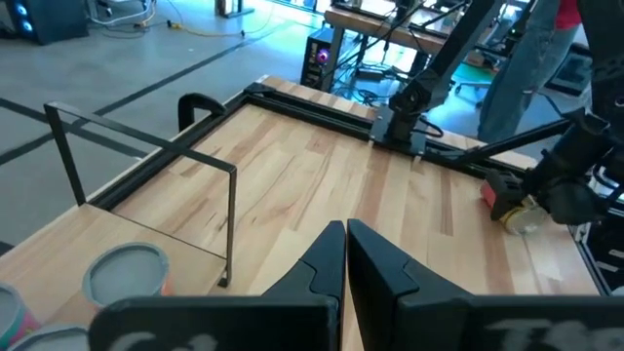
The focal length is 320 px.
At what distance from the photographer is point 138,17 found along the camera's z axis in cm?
353.4

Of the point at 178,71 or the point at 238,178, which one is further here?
the point at 178,71

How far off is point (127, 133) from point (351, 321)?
31.8 cm

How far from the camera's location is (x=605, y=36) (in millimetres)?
396

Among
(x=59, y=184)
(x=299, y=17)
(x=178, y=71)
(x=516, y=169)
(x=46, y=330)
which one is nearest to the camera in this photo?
(x=46, y=330)

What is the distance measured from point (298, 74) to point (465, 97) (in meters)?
1.943

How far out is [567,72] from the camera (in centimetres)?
435.3

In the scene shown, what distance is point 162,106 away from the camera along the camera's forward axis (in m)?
2.307

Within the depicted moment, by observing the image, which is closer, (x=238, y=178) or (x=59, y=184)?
(x=238, y=178)

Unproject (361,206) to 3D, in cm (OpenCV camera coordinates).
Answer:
(8.0, 4.7, 54.7)

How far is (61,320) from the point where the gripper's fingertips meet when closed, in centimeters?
31.3

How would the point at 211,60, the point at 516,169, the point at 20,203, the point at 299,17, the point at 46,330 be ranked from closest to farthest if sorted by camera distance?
the point at 46,330
the point at 516,169
the point at 20,203
the point at 211,60
the point at 299,17

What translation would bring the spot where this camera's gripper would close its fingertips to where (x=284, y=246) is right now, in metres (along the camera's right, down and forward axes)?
(-0.054, 0.076, 0.338)

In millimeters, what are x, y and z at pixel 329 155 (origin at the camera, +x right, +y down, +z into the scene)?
(29, -48, 648)

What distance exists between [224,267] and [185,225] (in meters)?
0.123

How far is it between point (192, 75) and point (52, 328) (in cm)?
290.9

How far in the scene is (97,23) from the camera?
127.91 inches

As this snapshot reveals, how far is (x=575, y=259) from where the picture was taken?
1.775 feet

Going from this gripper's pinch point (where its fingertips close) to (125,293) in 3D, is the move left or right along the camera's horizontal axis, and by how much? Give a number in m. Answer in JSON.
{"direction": "left", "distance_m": 0.166}

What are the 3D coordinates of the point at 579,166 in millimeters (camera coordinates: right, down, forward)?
(382, -18, 451)

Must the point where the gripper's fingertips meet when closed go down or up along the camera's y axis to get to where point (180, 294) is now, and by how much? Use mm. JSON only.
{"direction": "down", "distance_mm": 99}

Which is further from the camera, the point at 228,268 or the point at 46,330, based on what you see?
the point at 228,268

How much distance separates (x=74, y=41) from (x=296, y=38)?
2.442m

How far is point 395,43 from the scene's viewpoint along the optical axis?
179.8cm

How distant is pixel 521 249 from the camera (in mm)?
537

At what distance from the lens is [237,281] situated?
1.286 feet

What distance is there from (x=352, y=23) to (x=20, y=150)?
1957mm
